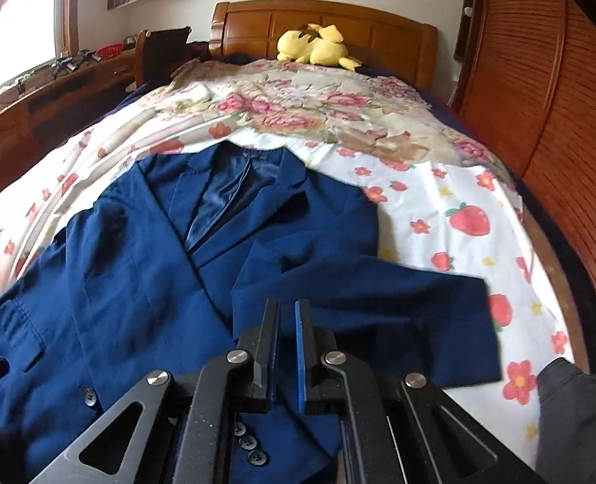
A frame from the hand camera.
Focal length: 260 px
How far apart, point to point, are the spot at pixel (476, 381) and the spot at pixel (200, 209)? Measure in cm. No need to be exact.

Approximately 42 centimeters

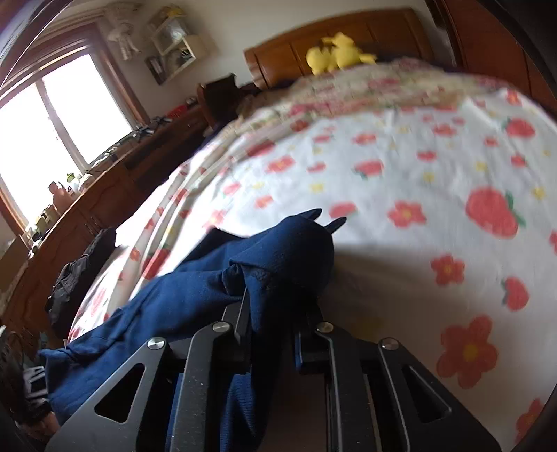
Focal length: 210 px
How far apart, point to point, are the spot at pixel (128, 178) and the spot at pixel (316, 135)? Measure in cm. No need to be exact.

Approximately 114 centimeters

